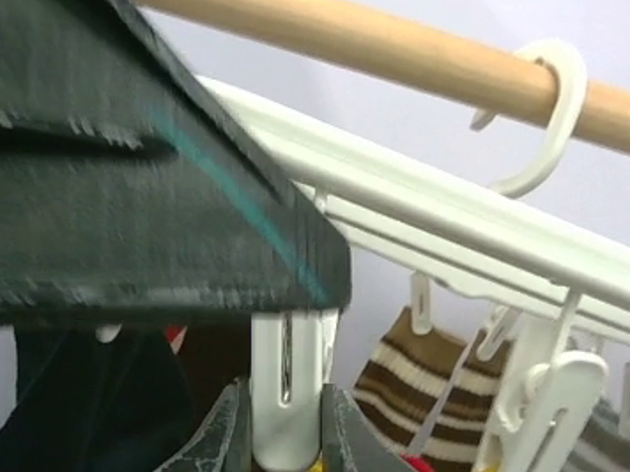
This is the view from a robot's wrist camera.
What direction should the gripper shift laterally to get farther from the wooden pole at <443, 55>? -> left
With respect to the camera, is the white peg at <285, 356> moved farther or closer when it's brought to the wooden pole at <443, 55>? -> farther
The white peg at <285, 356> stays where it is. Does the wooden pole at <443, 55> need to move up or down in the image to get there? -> down
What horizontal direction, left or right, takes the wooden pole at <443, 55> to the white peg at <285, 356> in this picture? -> left
